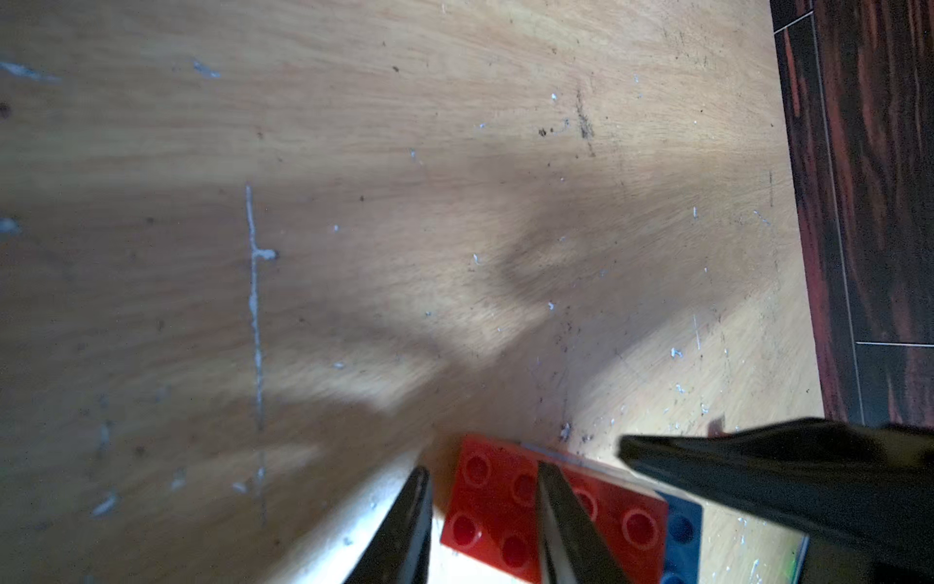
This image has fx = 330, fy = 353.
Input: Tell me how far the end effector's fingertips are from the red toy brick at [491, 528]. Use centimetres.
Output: 2.0
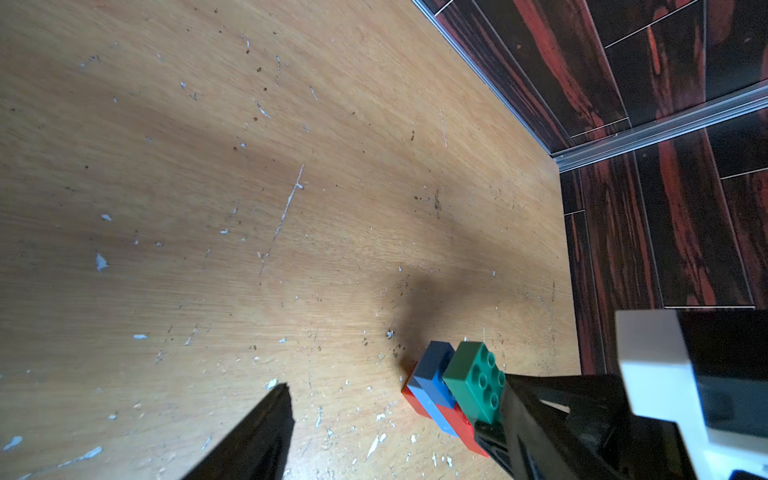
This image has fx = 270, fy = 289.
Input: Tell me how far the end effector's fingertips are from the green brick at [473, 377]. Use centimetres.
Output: 10.2
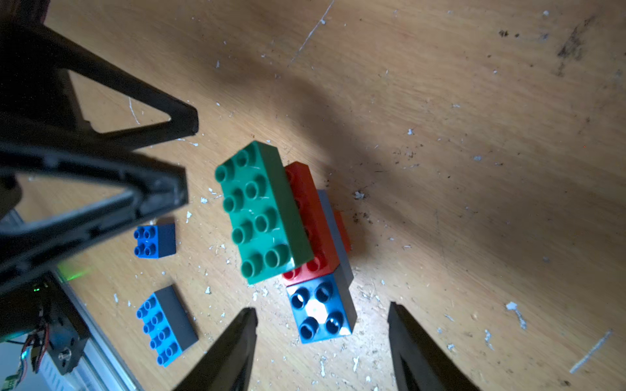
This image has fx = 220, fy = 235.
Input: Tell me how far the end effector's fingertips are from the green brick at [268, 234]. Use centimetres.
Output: 4.2
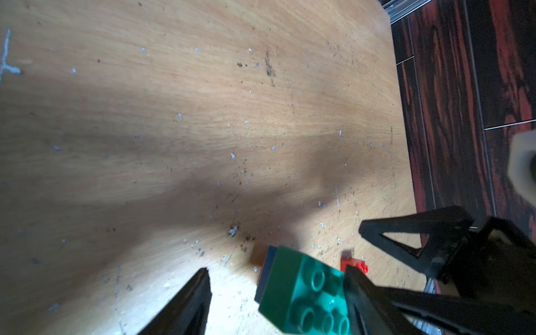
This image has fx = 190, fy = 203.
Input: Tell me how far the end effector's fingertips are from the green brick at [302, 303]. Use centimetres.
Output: 2.0
